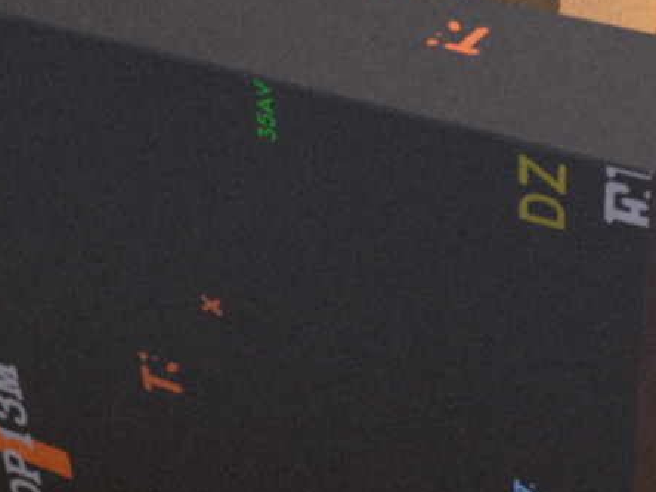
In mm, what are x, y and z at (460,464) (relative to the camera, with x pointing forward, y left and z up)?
(358, -29, -48)

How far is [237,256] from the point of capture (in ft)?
1.19

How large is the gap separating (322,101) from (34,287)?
11.5 cm

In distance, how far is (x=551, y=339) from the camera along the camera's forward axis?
32.4 cm

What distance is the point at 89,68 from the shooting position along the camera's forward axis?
355 mm

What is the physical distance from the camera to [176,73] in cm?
34.2

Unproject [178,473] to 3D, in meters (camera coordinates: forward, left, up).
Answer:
(0.415, 0.038, -0.057)

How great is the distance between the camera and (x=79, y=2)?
0.36m

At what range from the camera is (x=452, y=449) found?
356 mm

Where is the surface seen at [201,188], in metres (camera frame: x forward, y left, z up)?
(0.356, 0.027, 0.012)

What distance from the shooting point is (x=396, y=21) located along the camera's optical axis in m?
0.35

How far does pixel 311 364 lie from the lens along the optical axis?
0.37m

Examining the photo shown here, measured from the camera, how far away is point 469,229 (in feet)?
1.05

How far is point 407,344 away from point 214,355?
56mm
